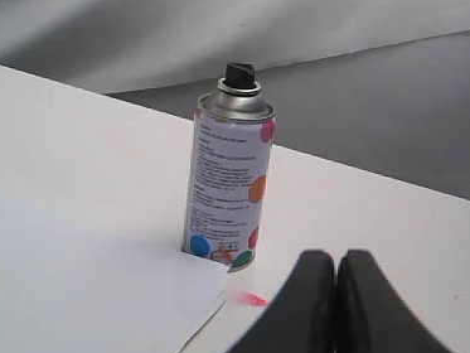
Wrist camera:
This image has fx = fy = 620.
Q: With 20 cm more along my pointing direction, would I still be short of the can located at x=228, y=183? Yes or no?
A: Yes.
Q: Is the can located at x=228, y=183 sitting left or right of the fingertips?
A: left
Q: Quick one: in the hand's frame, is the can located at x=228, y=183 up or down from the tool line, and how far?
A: 10.6 cm down.
